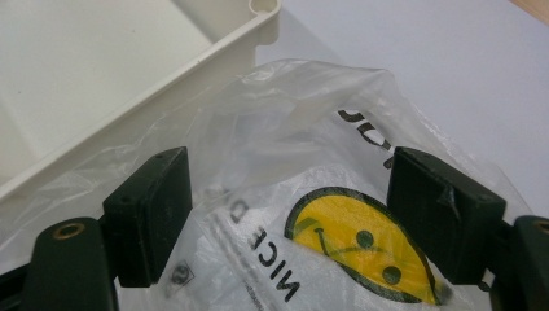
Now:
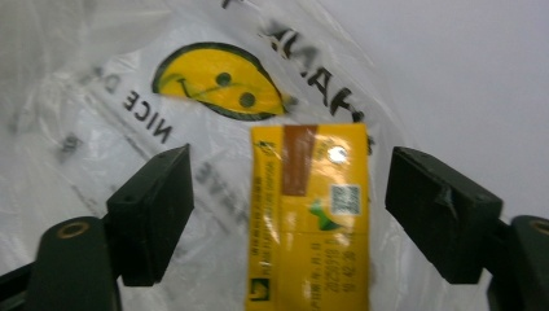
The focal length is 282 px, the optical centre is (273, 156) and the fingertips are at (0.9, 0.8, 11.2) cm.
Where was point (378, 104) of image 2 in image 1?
out of view
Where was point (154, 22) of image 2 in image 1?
[301, 158]
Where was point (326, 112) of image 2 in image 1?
out of view
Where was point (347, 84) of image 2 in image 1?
out of view
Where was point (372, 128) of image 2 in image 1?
out of view
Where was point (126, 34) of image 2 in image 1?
[269, 164]
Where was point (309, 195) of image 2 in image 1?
out of view
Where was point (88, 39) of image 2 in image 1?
[231, 165]
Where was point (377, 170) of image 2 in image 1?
out of view
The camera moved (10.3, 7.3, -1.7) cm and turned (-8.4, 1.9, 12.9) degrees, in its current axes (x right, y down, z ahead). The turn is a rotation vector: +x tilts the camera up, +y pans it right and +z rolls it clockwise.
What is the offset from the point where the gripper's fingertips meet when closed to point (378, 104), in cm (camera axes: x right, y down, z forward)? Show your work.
In image 1: out of view, so can't triangulate
Depth ≈ 17.0 cm
Right of the camera = (x - centre x) * depth / focal length = (378 - 273) * 17.0 / 282 = 6.3 cm
Down from the camera = (y - centre y) * depth / focal length = (104 - 156) * 17.0 / 282 = -3.1 cm
From the fingertips = (right, down, depth) - fingertips = (6.3, -3.1, 17.0) - (0.9, 0.8, 11.2) = (5.4, -3.9, 5.8) cm
Between the fingers? no
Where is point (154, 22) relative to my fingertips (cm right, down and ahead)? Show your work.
In image 1: (301, 158)
Lens distortion: small
With the camera's turn undone = (301, 158) rotated by (8.4, -1.9, -12.9) degrees = (287, 111)
Disparity in x = 287 - 154 = 133 px
Pixels from centre = 287 - 273 = 14 px
Depth = (focal length * move right - pixels from centre * move ahead) / disparity = (282 * 10.3 - 14 * (-1.7)) / 133 = (2904.6 - (-23.8)) / 133 = 2928.4 / 133 = 22.0 cm
Right of the camera = (x - centre x) * depth / focal length = (154 - 273) * 22.0 / 282 = -9.3 cm
Down from the camera = (y - centre y) * depth / focal length = (22 - 156) * 22.0 / 282 = -10.5 cm
From the fingertips = (right, down, depth) - fingertips = (-9.3, -10.5, 22.0) - (0.9, 0.8, 11.2) = (-10.2, -11.3, 10.8) cm
Between the fingers? no
